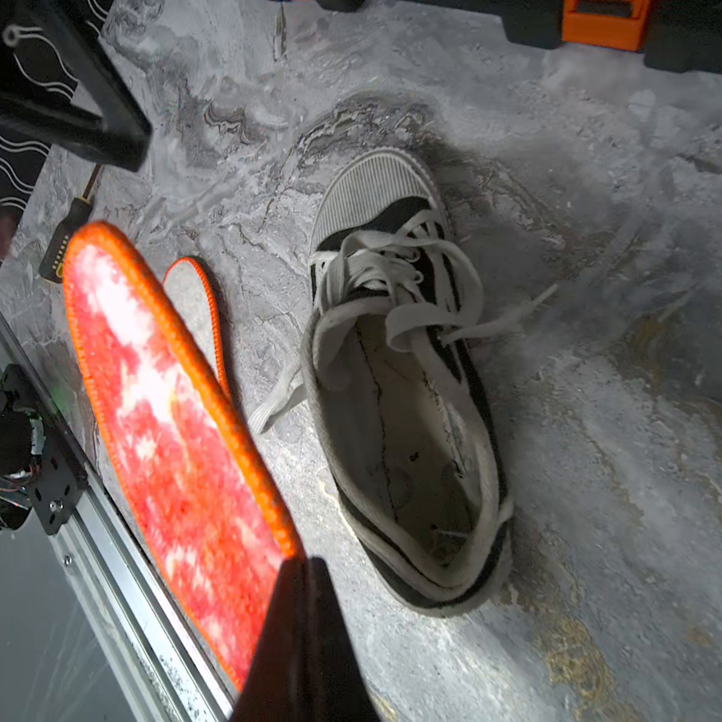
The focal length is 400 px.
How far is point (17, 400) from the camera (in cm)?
46.7
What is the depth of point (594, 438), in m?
0.20
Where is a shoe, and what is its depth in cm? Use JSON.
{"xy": [402, 400], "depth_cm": 23.4}
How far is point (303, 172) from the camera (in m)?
0.31
